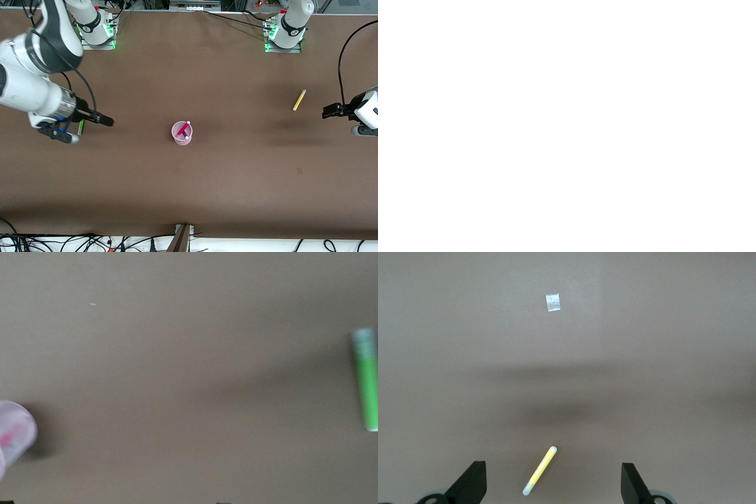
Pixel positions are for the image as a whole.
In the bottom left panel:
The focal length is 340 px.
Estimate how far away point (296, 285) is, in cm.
39.7
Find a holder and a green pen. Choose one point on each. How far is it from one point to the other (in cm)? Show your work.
Holder: at (4, 435), depth: about 44.3 cm
Green pen: at (370, 392), depth: about 41.2 cm
Gap in the image plane: about 46.4 cm
Depth gap = 44.3 - 41.2 = 3.1 cm
Straight-line distance = sqrt(gap in the image plane^2 + depth gap^2) = sqrt(46.4^2 + 3.1^2) = 46.5 cm
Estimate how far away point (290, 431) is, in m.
0.450
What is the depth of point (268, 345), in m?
0.423
